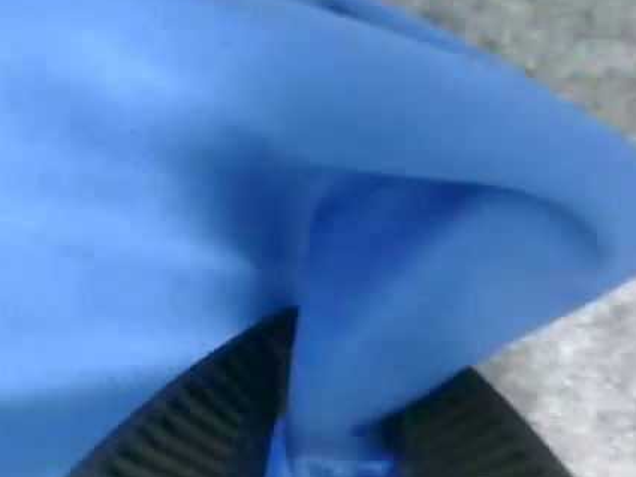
Input: Is the spot at (545, 56) in excess of 4.4 centimetres from the lens?
1) Yes
2) No
Output: 1) Yes
Input: Is the spot at (467, 434) in excess of 16 centimetres from the lens?
1) Yes
2) No
Output: 2) No
Input: Is the spot at (418, 459) in excess of 4 centimetres from the lens?
1) Yes
2) No
Output: 1) Yes
Input: Is the spot at (156, 201) in excess of 20 centimetres from the lens?
1) No
2) Yes
Output: 1) No
Input: Is the spot at (337, 248) in excess of 4.8 centimetres from the lens?
1) Yes
2) No
Output: 1) Yes
Input: Is the spot at (129, 474) in excess of 5 centimetres from the lens?
1) Yes
2) No
Output: 1) Yes
